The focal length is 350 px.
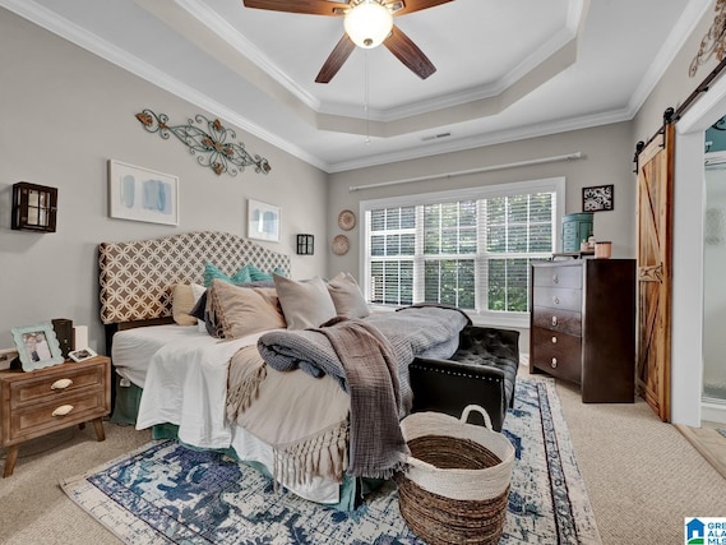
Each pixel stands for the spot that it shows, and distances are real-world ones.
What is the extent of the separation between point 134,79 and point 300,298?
221 centimetres

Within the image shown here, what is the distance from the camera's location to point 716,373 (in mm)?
2824

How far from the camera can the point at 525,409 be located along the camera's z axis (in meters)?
2.67

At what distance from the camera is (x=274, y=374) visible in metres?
1.63

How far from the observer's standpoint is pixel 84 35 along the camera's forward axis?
7.68ft

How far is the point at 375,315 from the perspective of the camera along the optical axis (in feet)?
9.40

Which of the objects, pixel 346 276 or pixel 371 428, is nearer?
pixel 371 428

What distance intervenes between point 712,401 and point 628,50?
2.67 m

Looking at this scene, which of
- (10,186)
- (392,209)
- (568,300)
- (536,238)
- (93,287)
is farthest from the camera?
(392,209)

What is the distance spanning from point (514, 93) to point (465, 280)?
211cm

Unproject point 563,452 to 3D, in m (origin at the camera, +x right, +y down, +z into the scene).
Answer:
(1.17, 1.05, 2.09)

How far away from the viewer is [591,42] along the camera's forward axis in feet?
8.44

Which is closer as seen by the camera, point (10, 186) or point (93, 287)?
point (10, 186)

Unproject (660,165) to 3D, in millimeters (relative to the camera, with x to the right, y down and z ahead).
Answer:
(2212, -800, 2702)

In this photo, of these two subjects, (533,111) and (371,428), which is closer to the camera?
(371,428)

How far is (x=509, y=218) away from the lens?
4.23m

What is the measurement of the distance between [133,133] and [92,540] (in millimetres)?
2656

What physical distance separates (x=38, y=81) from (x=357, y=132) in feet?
9.37

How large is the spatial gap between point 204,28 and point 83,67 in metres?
0.89

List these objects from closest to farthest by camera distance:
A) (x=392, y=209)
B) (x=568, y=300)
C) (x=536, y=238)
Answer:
(x=568, y=300), (x=536, y=238), (x=392, y=209)

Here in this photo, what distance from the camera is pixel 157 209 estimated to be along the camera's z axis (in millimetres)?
2854

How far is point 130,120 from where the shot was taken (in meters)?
2.67

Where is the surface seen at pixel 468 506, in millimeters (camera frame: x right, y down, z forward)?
(389, 864, 1307)
